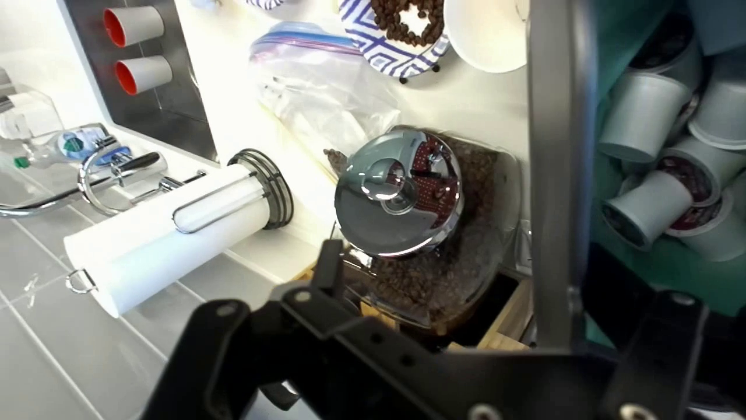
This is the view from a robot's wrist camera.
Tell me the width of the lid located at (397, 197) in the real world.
0.122 metres
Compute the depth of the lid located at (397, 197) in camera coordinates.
0.393 metres
